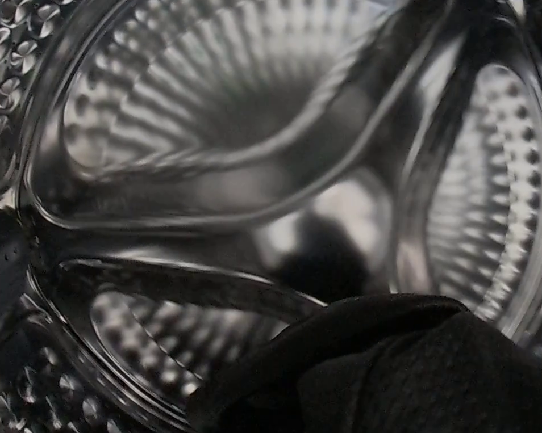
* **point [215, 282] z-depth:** 0.21m
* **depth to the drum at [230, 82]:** 0.20m
